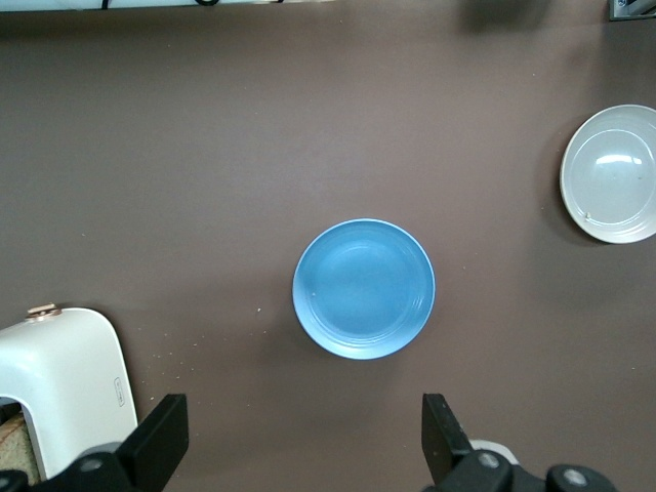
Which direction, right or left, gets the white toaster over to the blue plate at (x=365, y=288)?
right

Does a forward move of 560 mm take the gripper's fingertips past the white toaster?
yes

